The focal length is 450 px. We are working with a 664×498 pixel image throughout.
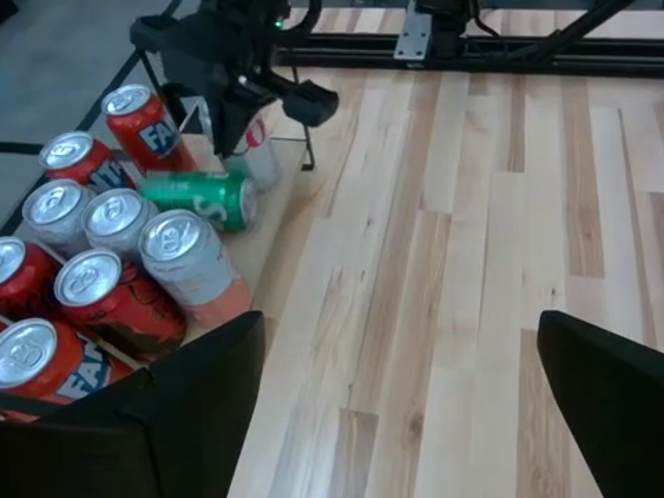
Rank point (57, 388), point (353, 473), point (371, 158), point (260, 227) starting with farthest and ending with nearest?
1. point (371, 158)
2. point (260, 227)
3. point (353, 473)
4. point (57, 388)

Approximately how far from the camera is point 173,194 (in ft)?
1.582

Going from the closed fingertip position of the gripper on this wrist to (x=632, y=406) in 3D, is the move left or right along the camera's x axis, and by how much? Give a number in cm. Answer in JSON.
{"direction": "right", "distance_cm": 3.3}

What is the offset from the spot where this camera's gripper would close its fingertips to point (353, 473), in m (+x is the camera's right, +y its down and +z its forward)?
(0.003, 0.187, 0.299)

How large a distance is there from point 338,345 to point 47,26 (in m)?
3.084

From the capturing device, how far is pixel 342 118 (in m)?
0.685

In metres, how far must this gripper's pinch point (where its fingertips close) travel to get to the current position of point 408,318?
0.388

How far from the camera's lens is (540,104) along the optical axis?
2.116ft

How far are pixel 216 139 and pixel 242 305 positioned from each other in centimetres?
16.7

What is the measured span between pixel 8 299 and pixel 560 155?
2.073ft

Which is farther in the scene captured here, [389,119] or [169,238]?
[389,119]

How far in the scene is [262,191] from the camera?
1.851 ft

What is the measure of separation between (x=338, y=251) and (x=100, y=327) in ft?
0.885

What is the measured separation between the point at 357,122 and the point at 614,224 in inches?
14.84

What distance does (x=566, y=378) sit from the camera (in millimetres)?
91

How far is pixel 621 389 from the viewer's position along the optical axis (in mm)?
74

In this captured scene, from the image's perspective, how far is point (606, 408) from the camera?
78 mm

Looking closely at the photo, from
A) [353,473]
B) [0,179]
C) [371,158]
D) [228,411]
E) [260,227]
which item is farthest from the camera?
[0,179]

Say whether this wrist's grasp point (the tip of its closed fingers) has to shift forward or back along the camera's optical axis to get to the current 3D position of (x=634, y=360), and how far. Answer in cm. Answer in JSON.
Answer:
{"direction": "back", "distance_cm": 3.5}

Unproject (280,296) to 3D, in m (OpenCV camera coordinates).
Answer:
(-0.059, 0.055, 0.525)

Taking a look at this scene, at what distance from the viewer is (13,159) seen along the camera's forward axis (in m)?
2.074

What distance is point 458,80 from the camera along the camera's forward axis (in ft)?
2.290

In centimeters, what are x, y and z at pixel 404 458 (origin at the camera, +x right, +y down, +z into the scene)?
(6.8, 19.4, 40.9)

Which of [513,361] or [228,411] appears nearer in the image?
[228,411]

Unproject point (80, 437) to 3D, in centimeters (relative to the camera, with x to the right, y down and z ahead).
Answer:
(-2.7, 2.0, 4.9)

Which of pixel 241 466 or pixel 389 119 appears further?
pixel 389 119

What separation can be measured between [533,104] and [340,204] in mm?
331
